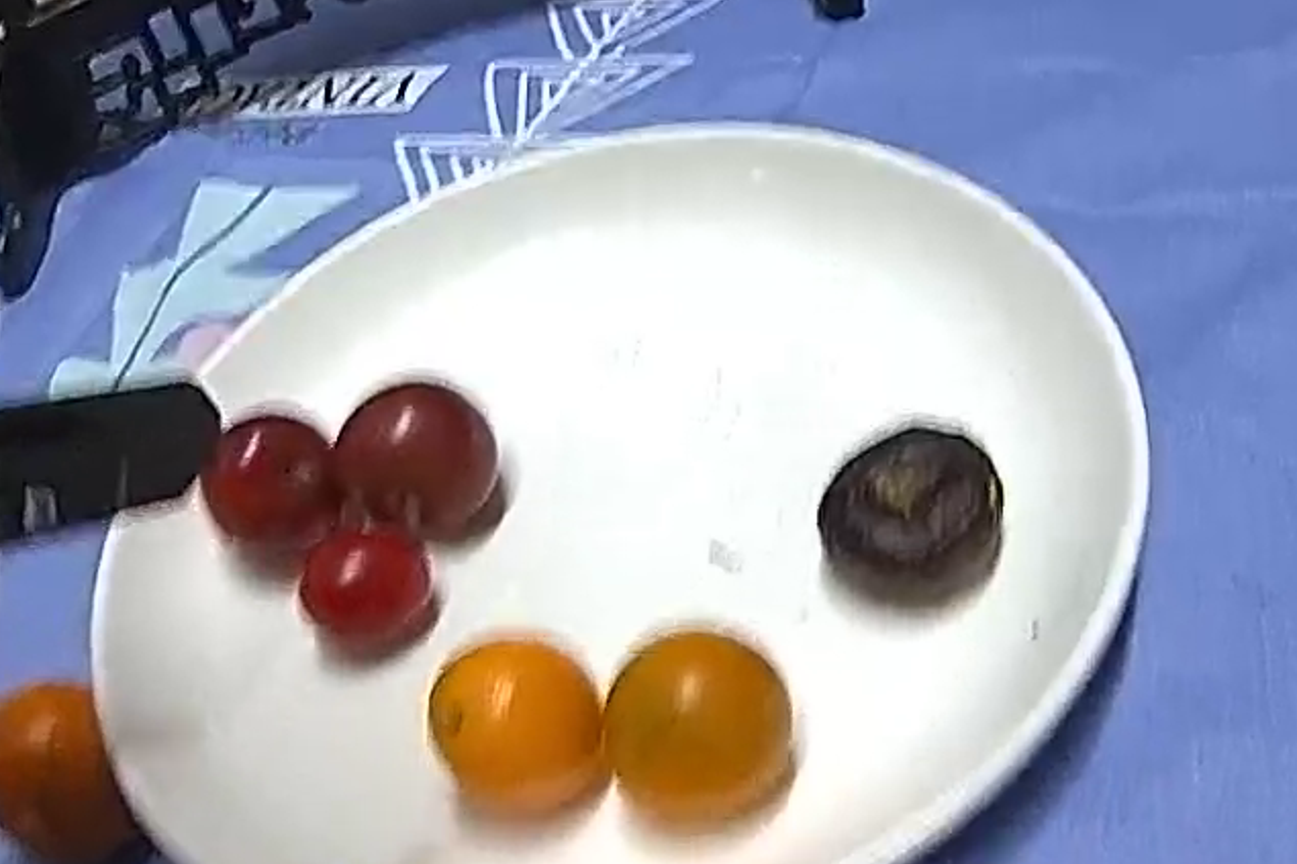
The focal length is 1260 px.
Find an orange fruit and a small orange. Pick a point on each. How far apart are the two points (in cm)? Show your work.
Orange fruit: at (697, 715), depth ~ 23.1 cm
Small orange: at (50, 789), depth ~ 26.5 cm
Gap across the image ~ 15.0 cm
Depth gap = 26.5 - 23.1 = 3.4 cm
Distance = sqrt(gap across the image**2 + depth gap**2) = sqrt(15.0**2 + 3.4**2) = 15.4 cm
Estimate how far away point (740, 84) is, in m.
0.44
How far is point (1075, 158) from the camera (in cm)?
37.0
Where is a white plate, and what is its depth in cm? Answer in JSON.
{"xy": [675, 319], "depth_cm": 35.0}
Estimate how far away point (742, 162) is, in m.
0.35
